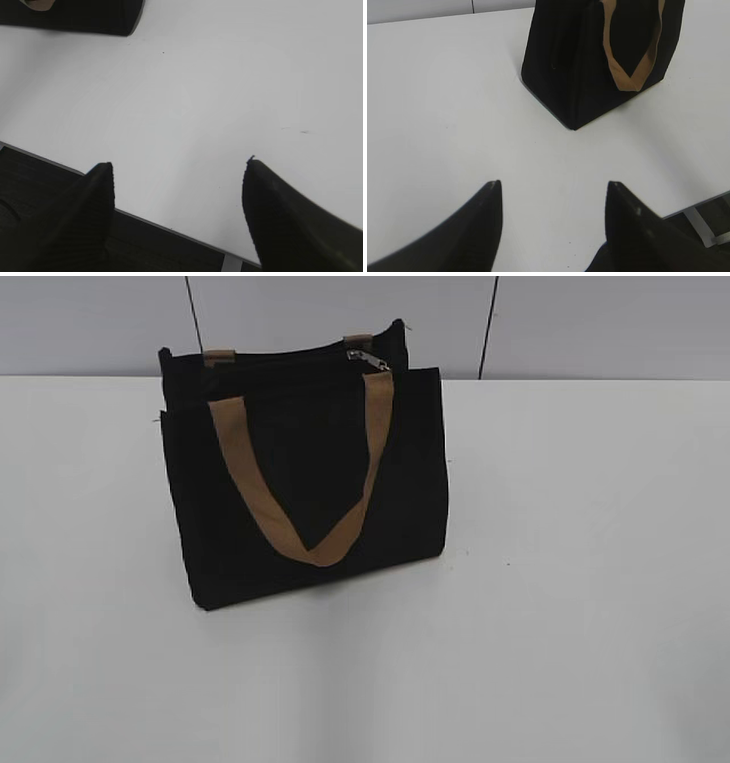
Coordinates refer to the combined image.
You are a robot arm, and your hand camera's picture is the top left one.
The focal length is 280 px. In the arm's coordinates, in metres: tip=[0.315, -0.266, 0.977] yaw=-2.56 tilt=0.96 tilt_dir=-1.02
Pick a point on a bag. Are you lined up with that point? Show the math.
Bag: at (84, 17)
Spot straight below the gripper: (170, 241)
Gap right in the image ≈ -0.119 m
Gap up in the image ≈ 0.287 m
Image right, in the arm's axes = (cos(yaw), sin(yaw)) = (cos(-2.56), sin(-2.56)) = (-0.836, -0.549)
Image up, in the arm's axes = (-sin(yaw), cos(yaw)) = (0.549, -0.836)
Move = gap right * image right + gap up * image up = -0.119 * (-0.836, -0.549) + 0.287 * (0.549, -0.836) = (0.257, -0.175) m
Goal = tip + move = (0.315, -0.266) + (0.257, -0.175) = (0.572, -0.441) m
Distance to move = sqrt(0.257^2 + (-0.175)^2) = 0.311 m
Lined up (within 0.02 m)? 0.311 >= 0.02, so no
